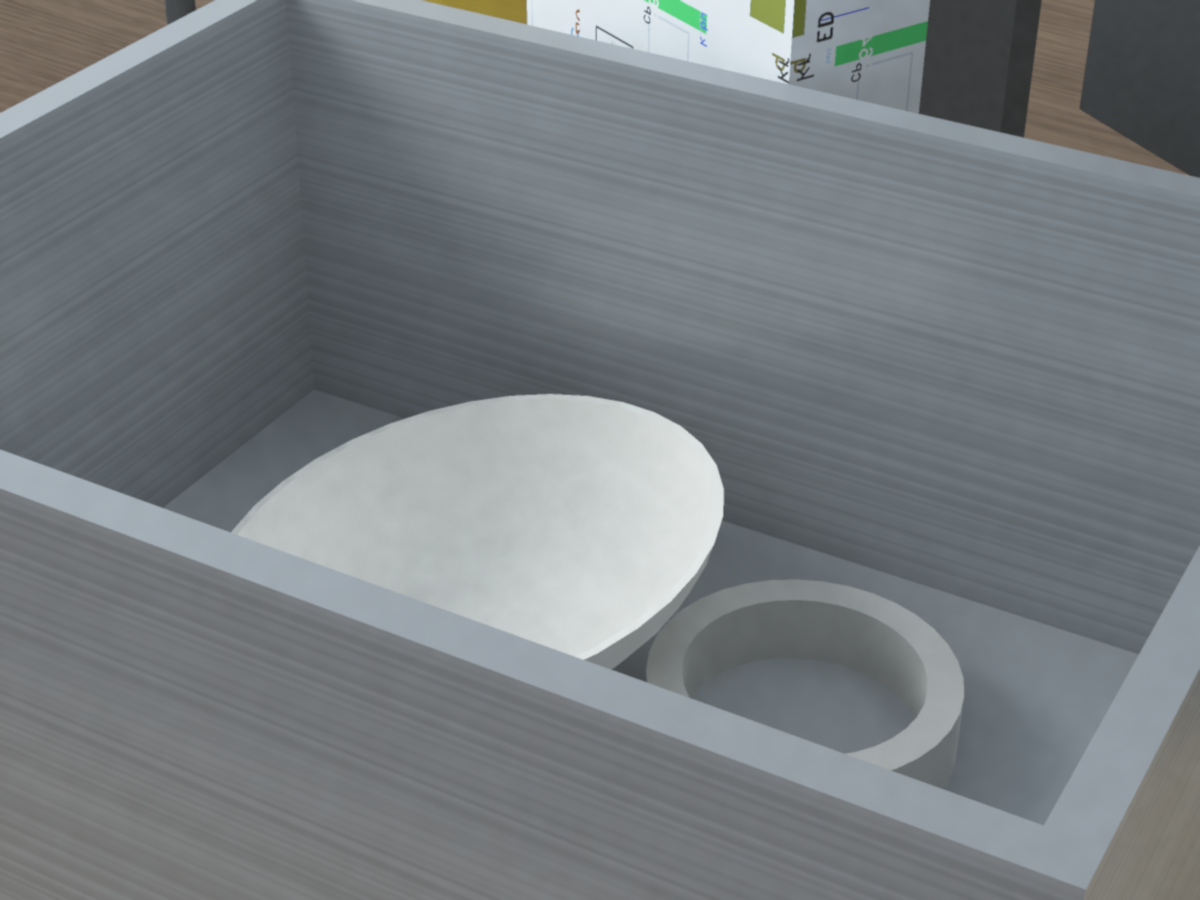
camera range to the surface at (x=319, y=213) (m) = 0.806
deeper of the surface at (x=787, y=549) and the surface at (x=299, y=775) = surface at (x=787, y=549)
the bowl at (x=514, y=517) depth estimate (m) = 0.753
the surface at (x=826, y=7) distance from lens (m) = 0.692
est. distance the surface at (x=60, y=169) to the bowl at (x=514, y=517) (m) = 0.193
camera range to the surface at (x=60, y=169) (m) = 0.683
